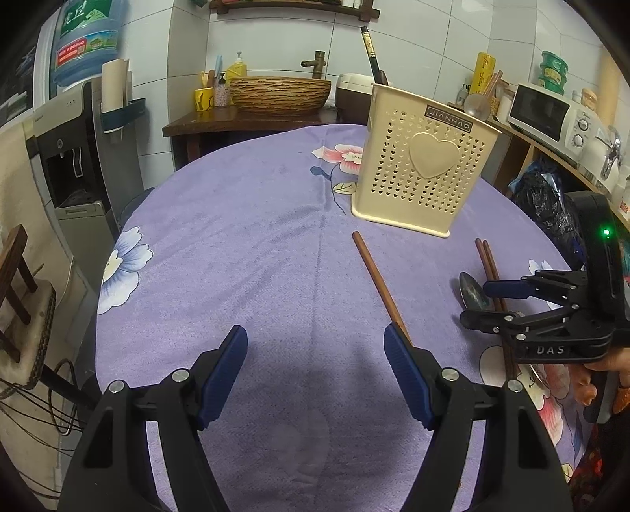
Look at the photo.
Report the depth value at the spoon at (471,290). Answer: 19.4 cm
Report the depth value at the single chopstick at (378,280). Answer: 20.5 cm
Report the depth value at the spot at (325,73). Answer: 88.8 cm
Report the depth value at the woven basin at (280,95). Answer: 62.6 cm
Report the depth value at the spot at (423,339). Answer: 17.0 cm
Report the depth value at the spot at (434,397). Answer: 6.5 cm
